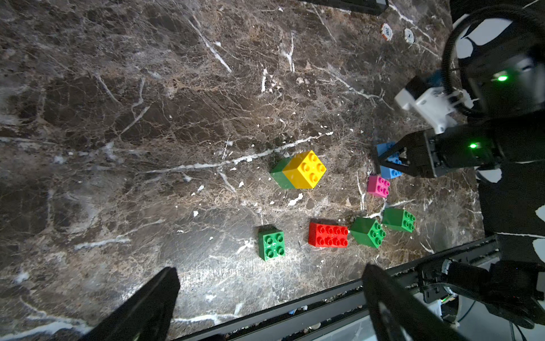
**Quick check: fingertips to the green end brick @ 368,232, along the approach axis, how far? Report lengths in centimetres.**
It's 16.9 cm.

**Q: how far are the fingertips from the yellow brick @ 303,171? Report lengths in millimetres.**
Something like 140 mm.

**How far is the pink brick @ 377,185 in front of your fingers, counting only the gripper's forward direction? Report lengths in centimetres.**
It's 24.3 cm.

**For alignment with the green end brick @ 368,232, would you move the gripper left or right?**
Right, no doubt.

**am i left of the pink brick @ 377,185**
yep

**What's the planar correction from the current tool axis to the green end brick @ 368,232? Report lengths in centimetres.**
You'd move 16.4 cm right and 14.3 cm down.

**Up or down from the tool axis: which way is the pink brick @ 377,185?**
It's down in the gripper's frame.

